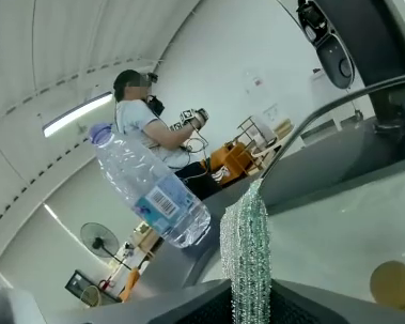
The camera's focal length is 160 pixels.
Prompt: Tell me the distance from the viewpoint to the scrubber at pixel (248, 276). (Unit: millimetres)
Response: 74mm

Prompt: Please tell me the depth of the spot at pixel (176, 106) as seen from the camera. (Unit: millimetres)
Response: 3351mm

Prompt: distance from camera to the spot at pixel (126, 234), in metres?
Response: 3.410m

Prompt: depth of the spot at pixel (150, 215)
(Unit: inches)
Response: 7.5in

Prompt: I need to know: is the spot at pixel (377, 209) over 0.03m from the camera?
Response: Yep

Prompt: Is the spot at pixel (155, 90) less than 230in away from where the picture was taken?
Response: Yep

